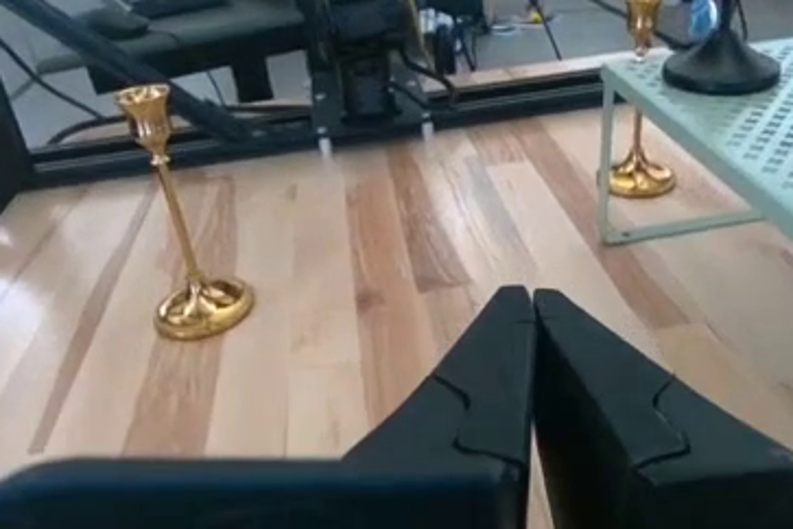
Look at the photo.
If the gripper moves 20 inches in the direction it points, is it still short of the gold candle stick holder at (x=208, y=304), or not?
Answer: No.
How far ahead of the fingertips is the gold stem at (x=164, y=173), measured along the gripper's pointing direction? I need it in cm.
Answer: 32.9 centimeters.
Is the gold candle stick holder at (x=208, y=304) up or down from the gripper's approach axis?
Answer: Down.
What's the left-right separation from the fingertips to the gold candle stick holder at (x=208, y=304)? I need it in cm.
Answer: Left by 18.4 centimeters.
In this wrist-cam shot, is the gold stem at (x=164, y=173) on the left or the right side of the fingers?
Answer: Left.
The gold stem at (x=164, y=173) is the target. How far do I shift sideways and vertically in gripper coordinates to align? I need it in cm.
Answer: Left by 20.0 centimeters, then down by 8.9 centimeters.
